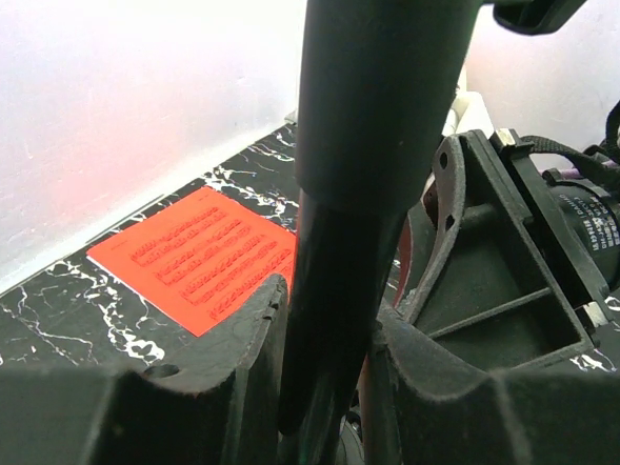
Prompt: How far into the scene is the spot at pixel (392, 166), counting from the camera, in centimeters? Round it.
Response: That's 7 centimeters.

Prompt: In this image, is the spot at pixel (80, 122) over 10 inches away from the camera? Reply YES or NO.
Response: YES

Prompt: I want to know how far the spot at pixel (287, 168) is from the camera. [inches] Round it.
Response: 31 inches or so.

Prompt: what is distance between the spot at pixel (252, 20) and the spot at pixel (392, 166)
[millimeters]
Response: Roughly 753 millimeters in a straight line.

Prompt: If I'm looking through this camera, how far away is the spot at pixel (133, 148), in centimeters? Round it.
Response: Maybe 64 centimeters.

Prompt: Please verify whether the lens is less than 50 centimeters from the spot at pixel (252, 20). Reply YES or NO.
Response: NO

